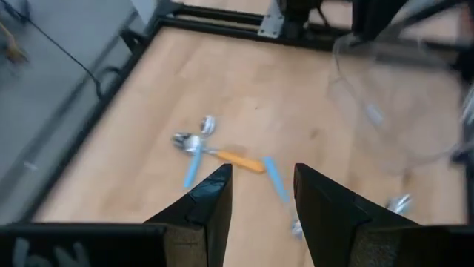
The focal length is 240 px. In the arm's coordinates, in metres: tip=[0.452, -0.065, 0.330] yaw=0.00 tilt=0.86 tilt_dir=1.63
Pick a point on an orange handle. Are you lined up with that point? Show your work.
Orange handle: pixel (252, 164)
Going straight down, the gripper lands at: (259, 245)
Offset right in the picture ≈ -0.007 m
Offset up in the picture ≈ 0.140 m
Picture right, in the arm's axes = (cos(yaw), sin(yaw)) = (cos(0.00), sin(0.00)) = (1.000, 0.000)
Picture up, in the arm's axes = (-sin(yaw), cos(yaw)) = (0.000, 1.000)
Move = offset right × picture right + offset up × picture up = -0.007 × (1.000, 0.000) + 0.140 × (0.000, 1.000) = (-0.007, 0.140) m
New position = tip + move = (0.452, -0.065) + (-0.007, 0.140) = (0.445, 0.075) m
Distance to move = √((-0.007)² + 0.140²) = 0.140 m
Lined up (within 0.02 m)? 0.140 ≥ 0.02, so no
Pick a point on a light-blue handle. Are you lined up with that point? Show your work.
Light-blue handle: pixel (193, 167)
Going straight down, the gripper lands at: (259, 245)
Offset right in the picture ≈ -0.122 m
Offset up in the picture ≈ 0.137 m
Picture right, in the arm's axes = (cos(yaw), sin(yaw)) = (cos(0.00), sin(0.00)) = (1.000, 0.000)
Picture up, in the arm's axes = (-sin(yaw), cos(yaw)) = (0.000, 1.000)
Move = offset right × picture right + offset up × picture up = -0.122 × (1.000, 0.000) + 0.137 × (0.000, 1.000) = (-0.122, 0.137) m
New position = tip + move = (0.452, -0.065) + (-0.122, 0.137) = (0.330, 0.072) m
Distance to move = √((-0.122)² + 0.137²) = 0.183 m
Lined up (within 0.02 m)? 0.183 ≥ 0.02, so no
